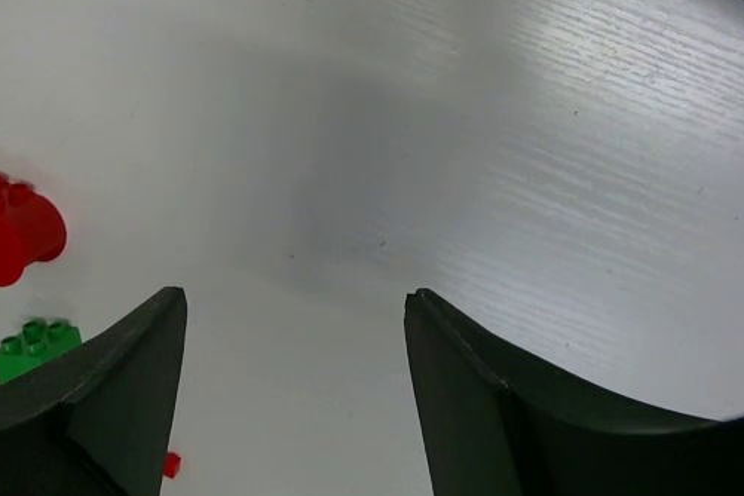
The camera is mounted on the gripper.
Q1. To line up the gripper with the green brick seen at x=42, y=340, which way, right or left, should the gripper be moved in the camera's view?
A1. Left

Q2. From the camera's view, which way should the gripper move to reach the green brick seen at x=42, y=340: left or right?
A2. Left

